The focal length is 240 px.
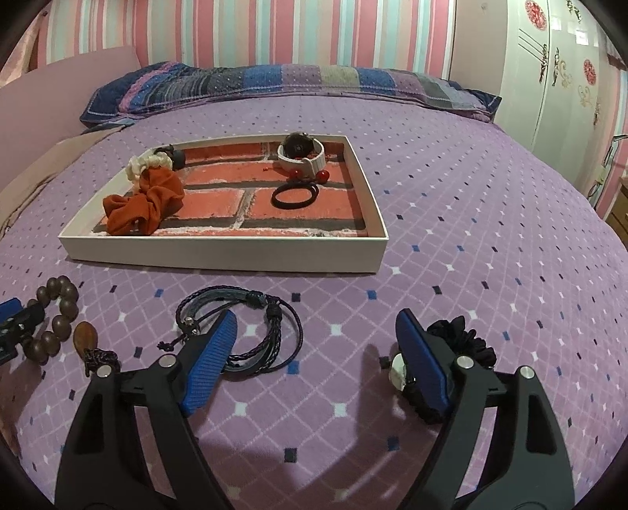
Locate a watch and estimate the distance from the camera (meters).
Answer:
(300, 151), 0.318 meters

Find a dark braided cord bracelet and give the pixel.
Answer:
[251, 334]

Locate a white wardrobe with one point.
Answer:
(550, 79)

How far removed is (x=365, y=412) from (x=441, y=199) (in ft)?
0.88

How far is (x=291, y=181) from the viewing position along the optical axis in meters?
0.28

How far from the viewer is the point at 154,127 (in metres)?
0.58

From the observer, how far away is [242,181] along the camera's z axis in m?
0.28

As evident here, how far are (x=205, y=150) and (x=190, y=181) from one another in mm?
84

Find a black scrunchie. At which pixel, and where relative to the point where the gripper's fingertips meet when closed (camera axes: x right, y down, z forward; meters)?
[465,345], offset (0.090, 0.021, -0.013)

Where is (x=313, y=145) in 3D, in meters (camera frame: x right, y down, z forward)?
(0.001, -0.144, 0.314)

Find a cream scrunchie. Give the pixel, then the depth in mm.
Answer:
[147,161], 212 mm

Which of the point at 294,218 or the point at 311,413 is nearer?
the point at 311,413

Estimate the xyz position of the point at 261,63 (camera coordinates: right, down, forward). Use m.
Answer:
(-0.342, -1.220, 1.221)

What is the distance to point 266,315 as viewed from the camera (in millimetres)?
152

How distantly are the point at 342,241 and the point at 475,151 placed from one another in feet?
1.78

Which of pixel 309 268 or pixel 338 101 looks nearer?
pixel 309 268

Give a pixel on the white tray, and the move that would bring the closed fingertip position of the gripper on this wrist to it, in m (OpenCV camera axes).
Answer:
(220, 251), offset (-0.067, -0.035, 0.033)

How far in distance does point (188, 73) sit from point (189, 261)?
1462 mm

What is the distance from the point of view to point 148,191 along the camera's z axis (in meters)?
0.20

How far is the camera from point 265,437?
95mm

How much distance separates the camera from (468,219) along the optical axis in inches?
9.85

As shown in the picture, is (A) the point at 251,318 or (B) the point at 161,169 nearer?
(A) the point at 251,318

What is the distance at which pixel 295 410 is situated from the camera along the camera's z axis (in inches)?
4.22
